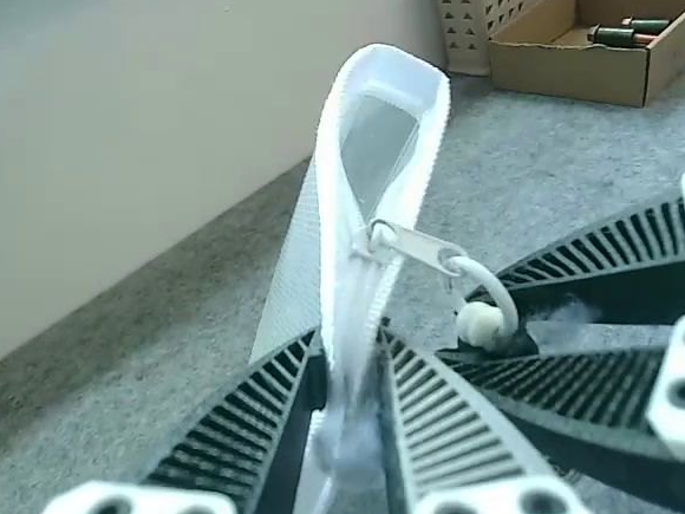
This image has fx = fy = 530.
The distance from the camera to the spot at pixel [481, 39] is 24 inches.
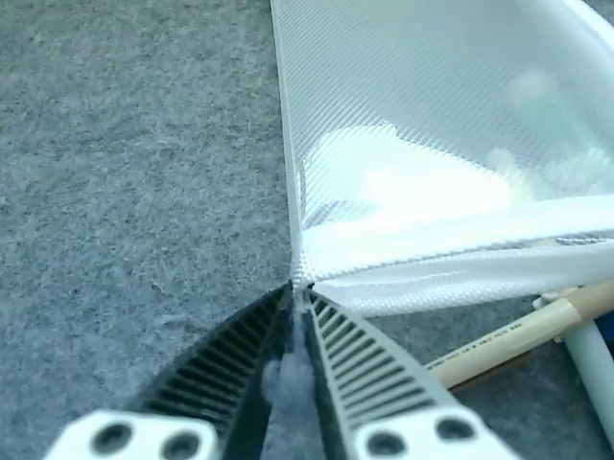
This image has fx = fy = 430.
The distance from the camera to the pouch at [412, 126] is 8 inches.
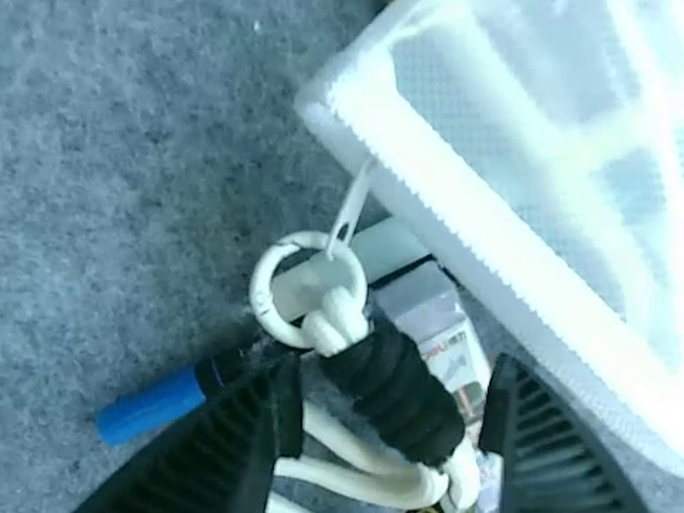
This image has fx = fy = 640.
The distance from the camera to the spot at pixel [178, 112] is 6 inches.
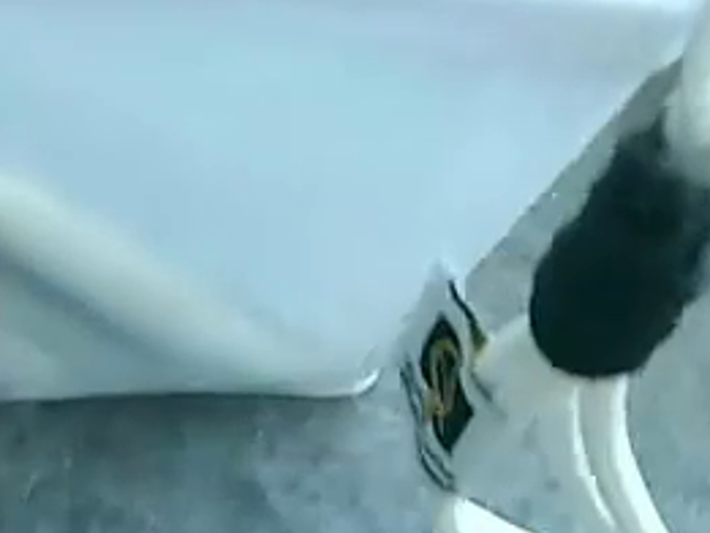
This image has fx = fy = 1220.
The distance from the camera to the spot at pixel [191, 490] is 11 inches.
